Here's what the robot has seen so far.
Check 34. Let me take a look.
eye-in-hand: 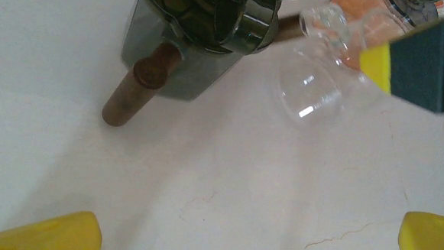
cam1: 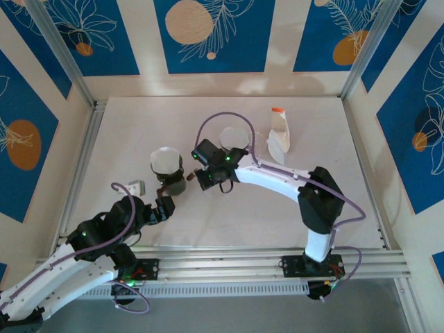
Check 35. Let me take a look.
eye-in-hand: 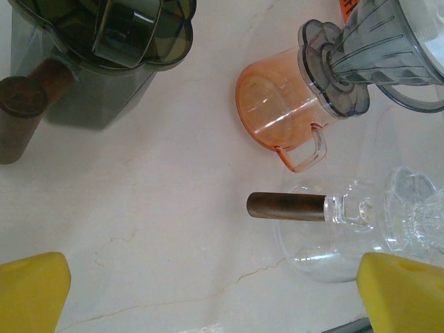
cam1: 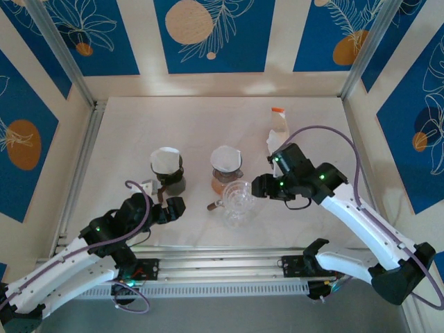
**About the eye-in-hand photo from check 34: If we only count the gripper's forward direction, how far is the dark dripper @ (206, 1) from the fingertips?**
Approx. 4.6 in.

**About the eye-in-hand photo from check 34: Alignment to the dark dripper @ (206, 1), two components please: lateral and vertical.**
Left: 1.0 in and up: 2.2 in.

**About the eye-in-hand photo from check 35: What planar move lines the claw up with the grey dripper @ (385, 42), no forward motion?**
Right: 4.5 in and up: 2.4 in.

